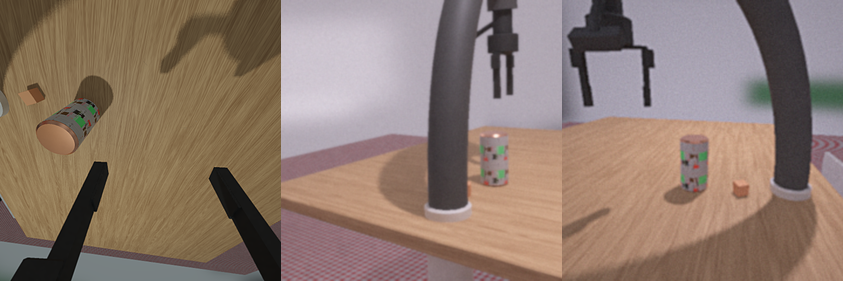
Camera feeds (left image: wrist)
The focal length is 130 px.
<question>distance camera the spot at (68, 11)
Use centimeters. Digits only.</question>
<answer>21</answer>
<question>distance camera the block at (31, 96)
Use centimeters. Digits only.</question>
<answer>27</answer>
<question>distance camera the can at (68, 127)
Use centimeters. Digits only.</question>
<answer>20</answer>
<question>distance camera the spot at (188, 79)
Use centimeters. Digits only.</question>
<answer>26</answer>
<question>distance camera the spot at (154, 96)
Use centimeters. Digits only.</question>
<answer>28</answer>
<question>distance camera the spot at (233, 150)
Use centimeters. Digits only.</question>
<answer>35</answer>
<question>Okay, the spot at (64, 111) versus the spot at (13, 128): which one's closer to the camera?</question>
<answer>spot at (64, 111)</answer>
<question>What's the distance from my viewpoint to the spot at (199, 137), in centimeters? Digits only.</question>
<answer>33</answer>
